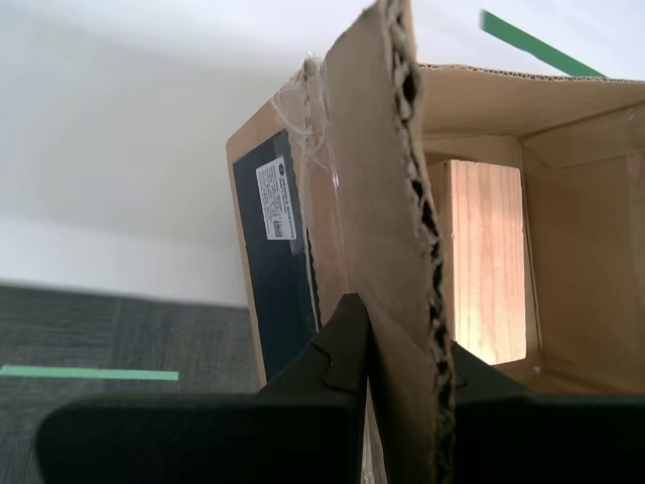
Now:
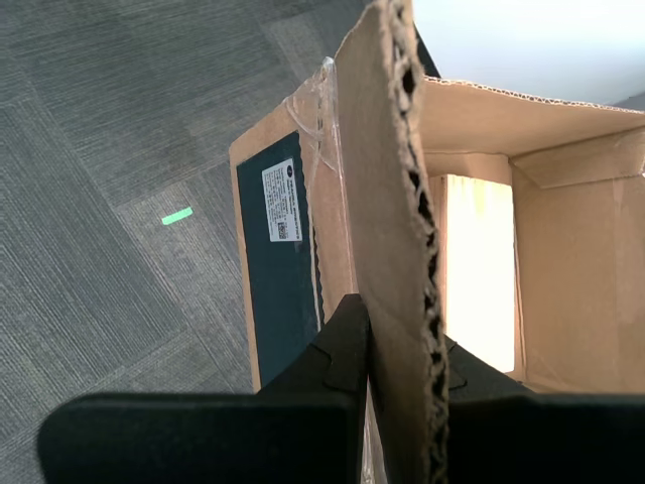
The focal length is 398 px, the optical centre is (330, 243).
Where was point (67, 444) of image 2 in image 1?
on the gripper
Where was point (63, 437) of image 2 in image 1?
on the gripper
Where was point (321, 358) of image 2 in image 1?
on the gripper
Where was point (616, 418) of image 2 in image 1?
on the gripper
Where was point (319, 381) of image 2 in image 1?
on the gripper
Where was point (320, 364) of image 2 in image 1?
on the gripper
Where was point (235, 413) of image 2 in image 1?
on the gripper
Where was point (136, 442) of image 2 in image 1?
on the gripper
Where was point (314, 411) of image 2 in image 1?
on the gripper
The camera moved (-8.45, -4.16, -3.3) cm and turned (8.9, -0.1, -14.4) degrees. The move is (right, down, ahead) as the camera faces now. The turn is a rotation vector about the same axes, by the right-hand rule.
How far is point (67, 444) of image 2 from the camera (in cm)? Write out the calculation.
In image 1: it moves with the camera, so can't triangulate
Estimated depth ≈ 3.4 cm
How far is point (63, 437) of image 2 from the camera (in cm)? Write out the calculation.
In image 1: it moves with the camera, so can't triangulate
Estimated depth ≈ 3.4 cm
